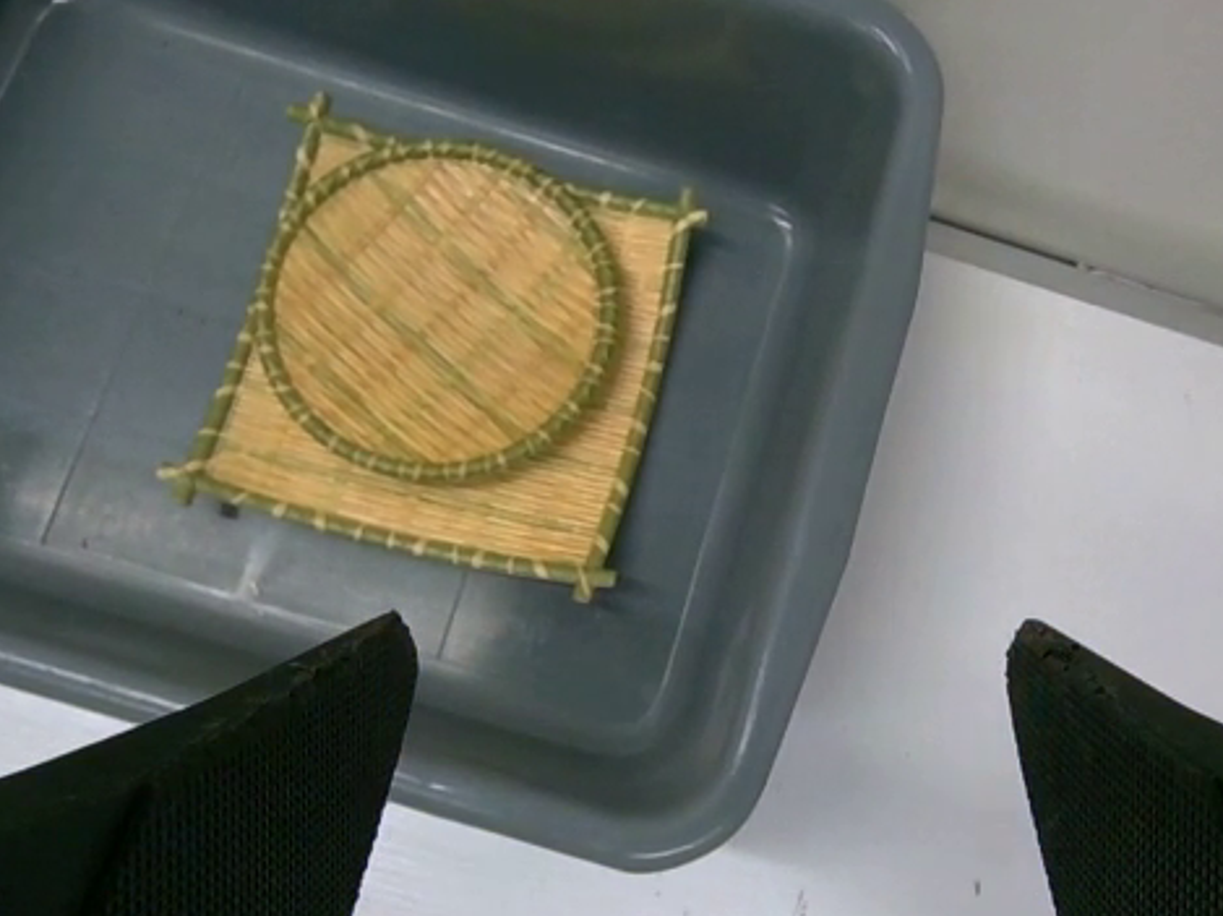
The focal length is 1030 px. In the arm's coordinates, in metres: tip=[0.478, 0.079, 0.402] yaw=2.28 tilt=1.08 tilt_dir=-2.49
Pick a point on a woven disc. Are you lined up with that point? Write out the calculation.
Woven disc: pixel (439, 290)
Spot straight below the gripper: (655, 700)
Offset right in the picture: about -0.115 m
Offset up in the picture: about 0.201 m
Picture right, in the arm's axes = (cos(yaw), sin(yaw)) = (cos(2.28), sin(2.28)) = (-0.651, 0.759)
Picture up, in the arm's axes = (-sin(yaw), cos(yaw)) = (-0.759, -0.651)
Move = offset right * picture right + offset up * picture up = -0.115 * (-0.651, 0.759) + 0.201 * (-0.759, -0.651) = (-0.078, -0.218) m
Goal = tip + move = (0.478, 0.079) + (-0.078, -0.218) = (0.400, -0.139) m
Length of the move = sqrt((-0.078)^2 + (-0.218)^2) = 0.232 m
Lined up (within 0.02 m)? 0.232 >= 0.02, so no
